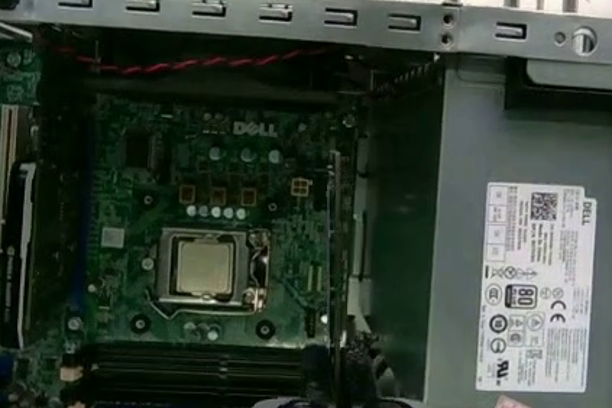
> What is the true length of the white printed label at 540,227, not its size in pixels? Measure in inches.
around 3.0 inches
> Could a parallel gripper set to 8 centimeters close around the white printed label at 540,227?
yes
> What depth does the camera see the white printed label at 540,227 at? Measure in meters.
Its depth is about 0.214 meters.
